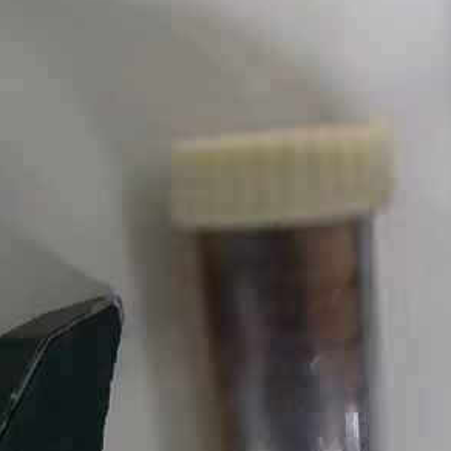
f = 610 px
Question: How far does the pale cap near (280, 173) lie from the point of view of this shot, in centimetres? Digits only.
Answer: 9.2

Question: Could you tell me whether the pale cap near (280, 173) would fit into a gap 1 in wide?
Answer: Yes.

